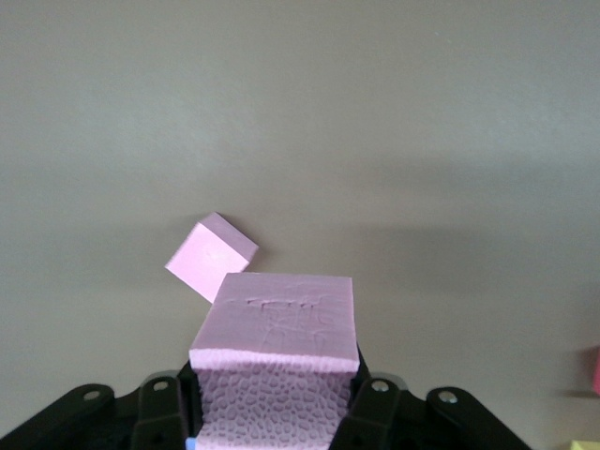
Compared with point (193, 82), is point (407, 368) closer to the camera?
nope
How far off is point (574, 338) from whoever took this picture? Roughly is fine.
43cm
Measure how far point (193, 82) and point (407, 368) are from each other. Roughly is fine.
41cm
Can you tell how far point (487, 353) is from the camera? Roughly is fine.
43cm
